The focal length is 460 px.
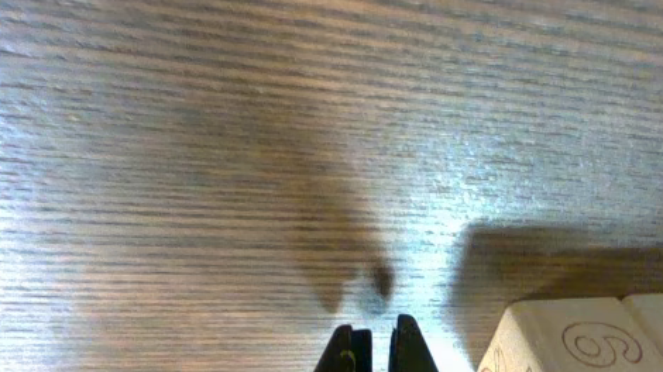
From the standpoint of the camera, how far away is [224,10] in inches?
2.45

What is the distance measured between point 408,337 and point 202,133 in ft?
0.165

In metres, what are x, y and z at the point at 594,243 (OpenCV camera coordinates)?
(0.057, 0.012, 0.096)

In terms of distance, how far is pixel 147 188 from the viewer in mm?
77

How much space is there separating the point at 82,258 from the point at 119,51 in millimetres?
40

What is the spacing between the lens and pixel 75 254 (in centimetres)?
8.3

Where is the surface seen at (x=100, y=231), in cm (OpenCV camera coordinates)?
(-3.9, 0.8, 8.1)

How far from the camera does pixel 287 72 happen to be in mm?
68

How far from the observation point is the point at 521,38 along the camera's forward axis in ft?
0.223

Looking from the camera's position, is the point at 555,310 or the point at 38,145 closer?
the point at 38,145

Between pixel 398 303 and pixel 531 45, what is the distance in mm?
59

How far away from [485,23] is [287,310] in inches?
2.66

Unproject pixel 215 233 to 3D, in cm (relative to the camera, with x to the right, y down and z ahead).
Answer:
(-2.1, 0.8, 8.4)

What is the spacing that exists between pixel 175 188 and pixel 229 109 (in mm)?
17

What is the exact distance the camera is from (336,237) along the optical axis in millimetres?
87

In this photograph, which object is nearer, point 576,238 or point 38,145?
point 38,145

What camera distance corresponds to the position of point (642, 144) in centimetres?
8.2

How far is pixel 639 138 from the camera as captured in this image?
0.081m

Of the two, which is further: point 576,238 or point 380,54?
point 576,238

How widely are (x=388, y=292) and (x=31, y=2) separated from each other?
0.078 m

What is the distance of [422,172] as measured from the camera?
0.081 meters
